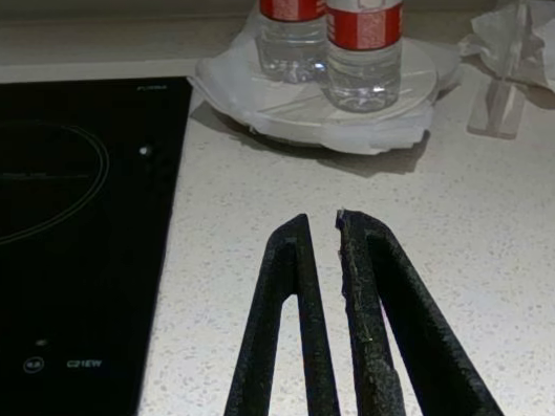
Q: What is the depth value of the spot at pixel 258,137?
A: About 63.2 centimetres
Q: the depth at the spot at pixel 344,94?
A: About 60.5 centimetres
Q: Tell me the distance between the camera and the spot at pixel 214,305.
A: About 46.2 centimetres
